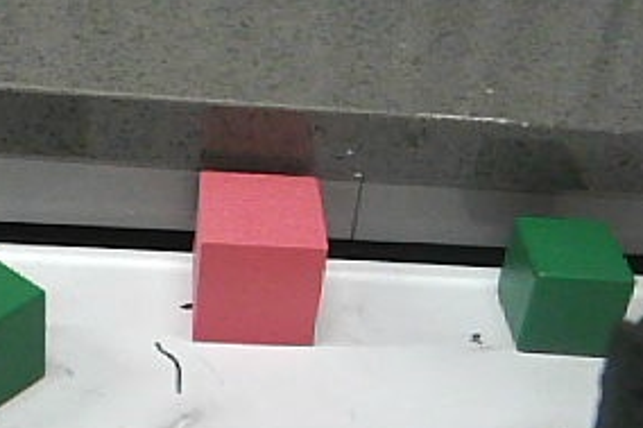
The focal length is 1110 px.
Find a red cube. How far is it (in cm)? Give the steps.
Location: (263, 241)
Edge pixels: (256, 343), (264, 176)
Span in the image = √((264 − 256)² + (343 − 176)²) = 167 px
True span ≈ 8.1 cm
Distance = focal length × true span ÷ span in the image = 1110 × 8.1 ÷ 167 = 53.8 cm
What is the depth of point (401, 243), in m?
0.603
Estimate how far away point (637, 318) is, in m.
0.576
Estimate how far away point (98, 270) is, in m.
0.574
